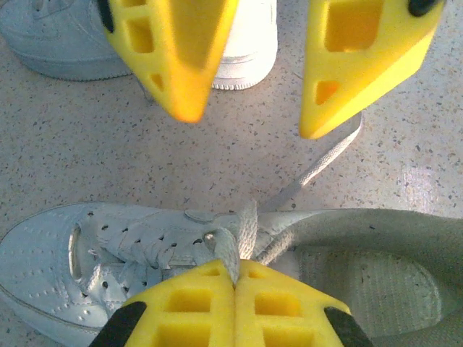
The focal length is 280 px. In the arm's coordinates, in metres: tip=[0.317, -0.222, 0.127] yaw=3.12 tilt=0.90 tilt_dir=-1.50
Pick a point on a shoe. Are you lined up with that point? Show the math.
Shoe: at (55, 36)
Spot straight below the gripper: (255, 289)
Gap right in the picture ≈ -0.168 m
Gap up in the picture ≈ 0.203 m
Picture right, in the arm's axes = (cos(yaw), sin(yaw)) = (cos(3.12), sin(3.12)) = (-1.000, 0.022)
Picture up, in the arm's axes = (-sin(yaw), cos(yaw)) = (-0.022, -1.000)
Move = gap right · picture right + gap up · picture up = -0.168 · (-1.000, 0.022) + 0.203 · (-0.022, -1.000) = (0.164, -0.207) m
Target = tip + move = (0.317, -0.222) + (0.164, -0.207) = (0.481, -0.429) m
Length of the move = √(0.164² + (-0.207)²) = 0.264 m
Lined up (within 0.02 m)? 0.264 ≥ 0.02, so no
